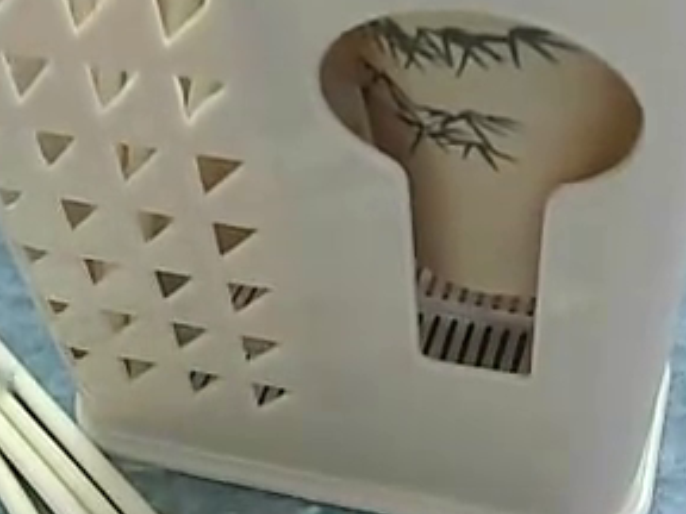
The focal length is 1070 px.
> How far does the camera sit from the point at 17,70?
18.7 centimetres
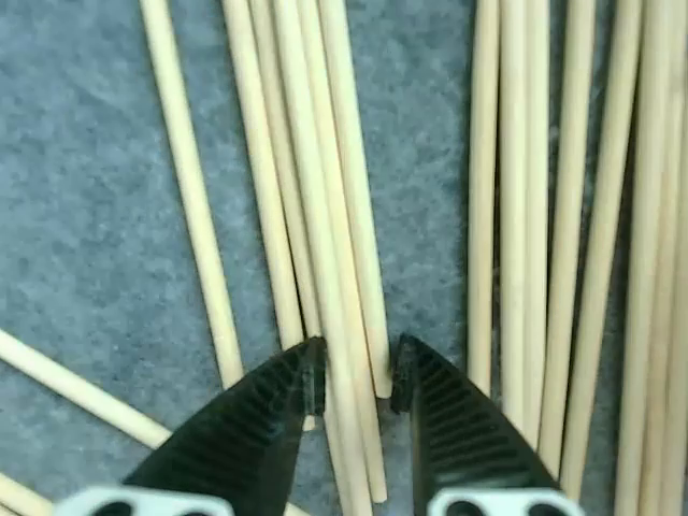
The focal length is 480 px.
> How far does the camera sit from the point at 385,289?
12.4 centimetres
